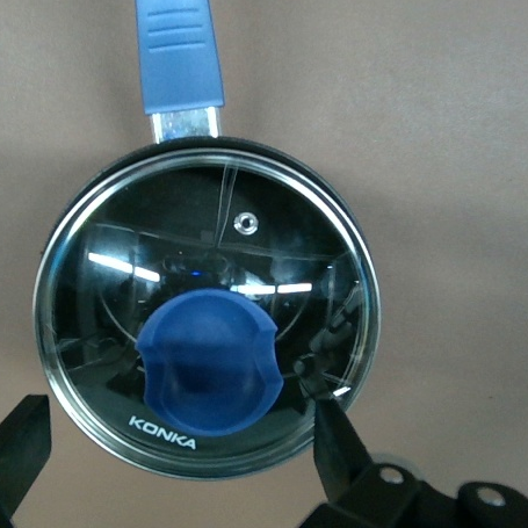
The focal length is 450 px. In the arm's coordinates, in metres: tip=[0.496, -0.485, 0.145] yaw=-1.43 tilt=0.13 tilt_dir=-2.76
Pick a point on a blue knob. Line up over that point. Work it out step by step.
Blue knob: pixel (210, 360)
Going straight down, the gripper lands at: (184, 400)
Gap right in the picture ≈ 0.010 m
Gap up in the picture ≈ 0.016 m
Picture right, in the arm's axes = (cos(yaw), sin(yaw)) = (cos(-1.43), sin(-1.43)) = (0.140, -0.990)
Picture up, in the arm's axes = (-sin(yaw), cos(yaw)) = (0.990, 0.140)
Move = gap right * picture right + gap up * picture up = 0.010 * (0.140, -0.990) + 0.016 * (0.990, 0.140) = (0.017, -0.008) m
Goal = tip + move = (0.496, -0.485) + (0.017, -0.008) = (0.513, -0.493) m
Distance to move = sqrt(0.017^2 + (-0.008)^2) = 0.019 m
Lined up before moving (within 0.02 m)? 0.019 < 0.02, so yes
